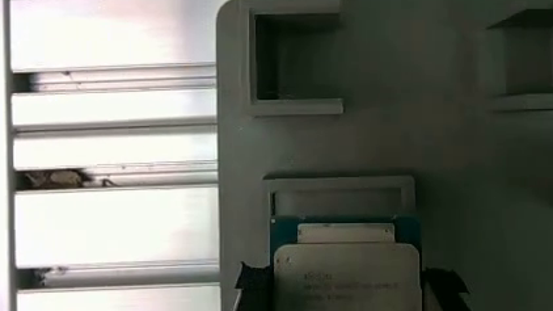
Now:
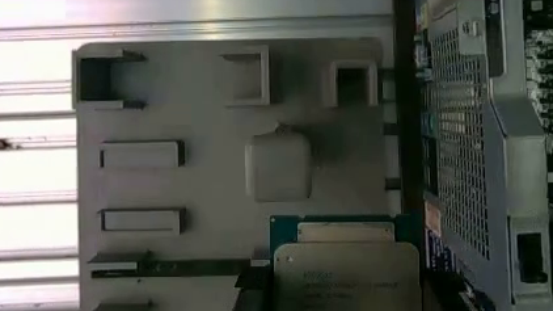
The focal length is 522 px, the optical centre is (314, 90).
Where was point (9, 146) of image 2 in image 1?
[90, 180]
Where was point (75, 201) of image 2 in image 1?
[209, 279]
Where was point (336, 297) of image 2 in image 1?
moved
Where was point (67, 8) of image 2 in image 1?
out of view
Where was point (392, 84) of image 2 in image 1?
out of view
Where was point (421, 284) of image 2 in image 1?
on the gripper
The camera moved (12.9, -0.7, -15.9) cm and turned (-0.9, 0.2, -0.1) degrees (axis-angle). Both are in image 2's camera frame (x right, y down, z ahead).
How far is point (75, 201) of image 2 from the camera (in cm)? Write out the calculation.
Match in image 1: (209, 279)
Lens distortion: small
Without the rotation = (209, 279) rotated by (0.9, -0.2, 0.1) degrees = (207, 270)
Disparity in x = 207 - 75 = 132 px
Pixels from centre = 207 - 314 = -107 px
Depth = (focal length × move right - pixels from centre × move ahead) / disparity = (522 × 12.9 - (-107) × (-15.9)) / 132 = (6733.8 - 1701.3) / 132 = 5032.5 / 132 = 38.1 cm
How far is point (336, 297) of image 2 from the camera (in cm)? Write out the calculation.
Match in image 1: it moved, so can't triangulate
Depth ≈ 15.0 cm
